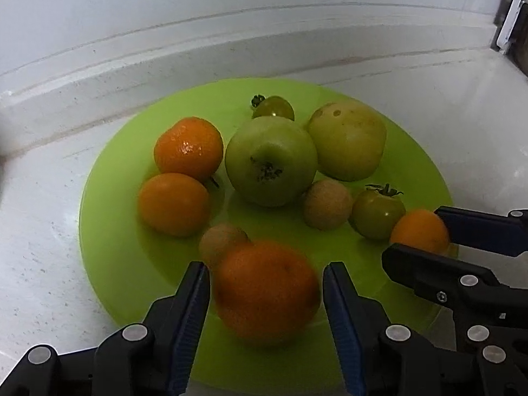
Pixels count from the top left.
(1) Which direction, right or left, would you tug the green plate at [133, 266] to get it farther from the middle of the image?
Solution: Left
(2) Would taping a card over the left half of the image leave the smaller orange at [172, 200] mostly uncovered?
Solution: No
